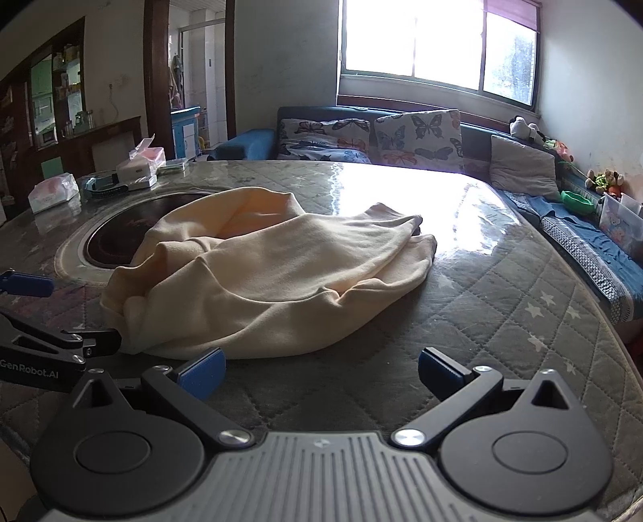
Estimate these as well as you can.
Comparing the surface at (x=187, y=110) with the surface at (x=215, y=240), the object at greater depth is the surface at (x=187, y=110).
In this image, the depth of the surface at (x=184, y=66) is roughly 122in.
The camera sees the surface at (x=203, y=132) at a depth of 146in.
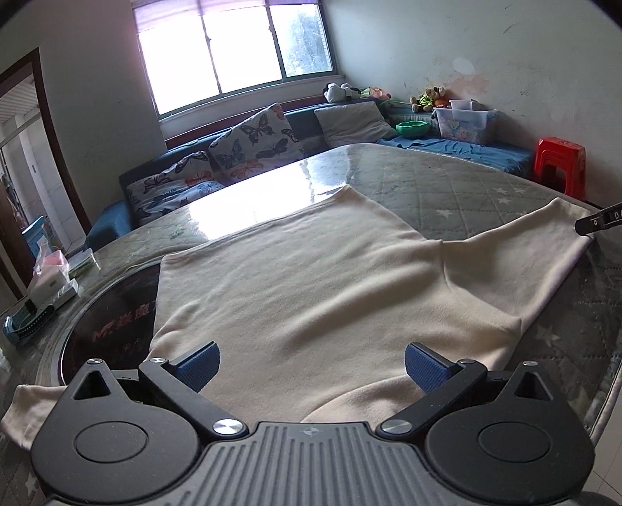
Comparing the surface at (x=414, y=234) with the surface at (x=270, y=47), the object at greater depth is the surface at (x=270, y=47).
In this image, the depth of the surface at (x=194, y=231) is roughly 17in.
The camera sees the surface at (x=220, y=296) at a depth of 11in.
